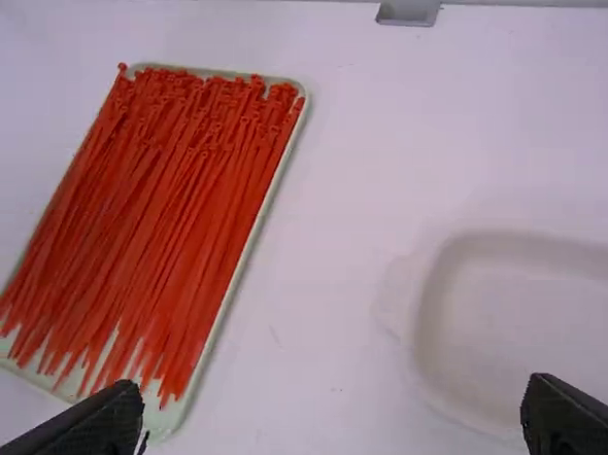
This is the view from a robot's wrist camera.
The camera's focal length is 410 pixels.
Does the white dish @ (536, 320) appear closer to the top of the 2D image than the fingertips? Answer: Yes
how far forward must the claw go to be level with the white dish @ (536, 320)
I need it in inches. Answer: 7.0 inches
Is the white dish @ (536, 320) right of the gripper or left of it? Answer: Right
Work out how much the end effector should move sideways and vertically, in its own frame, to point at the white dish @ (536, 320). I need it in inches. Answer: Right by 6.0 inches, then down by 4.1 inches
